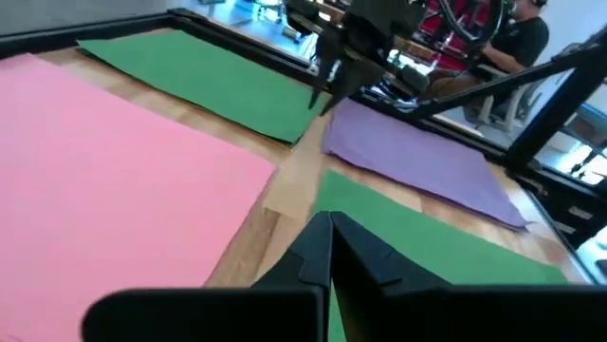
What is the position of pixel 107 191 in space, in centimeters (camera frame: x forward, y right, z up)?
(23.7, -15.4, -1.3)

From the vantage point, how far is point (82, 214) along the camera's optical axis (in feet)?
0.702

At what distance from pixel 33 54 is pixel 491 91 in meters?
0.666

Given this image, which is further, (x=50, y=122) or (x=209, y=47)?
(x=209, y=47)

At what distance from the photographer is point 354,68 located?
0.345 m

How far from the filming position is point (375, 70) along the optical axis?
33.9cm

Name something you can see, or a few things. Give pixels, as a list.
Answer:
- person (512, 33)

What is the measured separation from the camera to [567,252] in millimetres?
407

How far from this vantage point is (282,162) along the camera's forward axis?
0.350 meters

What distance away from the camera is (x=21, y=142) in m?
0.245

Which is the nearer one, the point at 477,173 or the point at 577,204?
the point at 477,173

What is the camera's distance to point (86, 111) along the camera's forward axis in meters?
0.303

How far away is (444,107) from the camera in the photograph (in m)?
0.569

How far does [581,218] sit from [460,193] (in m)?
0.353

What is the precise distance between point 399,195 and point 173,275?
0.897 ft

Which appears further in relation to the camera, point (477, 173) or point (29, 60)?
point (477, 173)

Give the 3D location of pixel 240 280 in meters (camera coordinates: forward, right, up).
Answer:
(0.216, -0.046, -0.075)

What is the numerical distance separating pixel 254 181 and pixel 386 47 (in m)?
0.205
